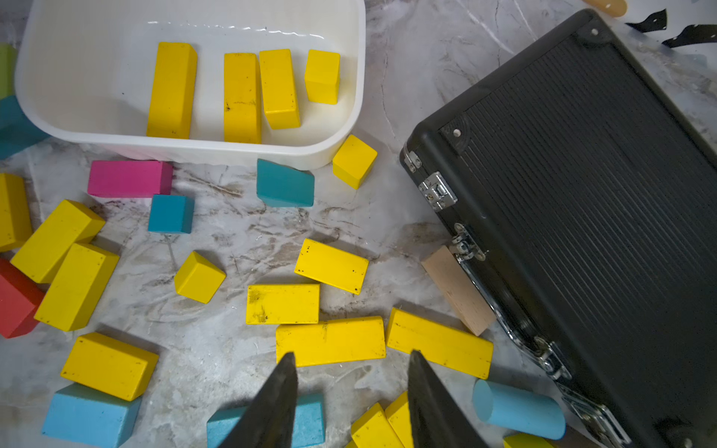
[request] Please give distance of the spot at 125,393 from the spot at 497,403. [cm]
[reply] approximately 29.2cm
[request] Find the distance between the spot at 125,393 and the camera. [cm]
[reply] approximately 19.6cm
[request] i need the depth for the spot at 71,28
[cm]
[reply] approximately 19.8cm
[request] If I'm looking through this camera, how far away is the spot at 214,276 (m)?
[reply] approximately 0.218m
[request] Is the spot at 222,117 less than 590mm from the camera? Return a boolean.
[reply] true
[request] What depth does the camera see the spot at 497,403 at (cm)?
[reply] approximately 19.8cm
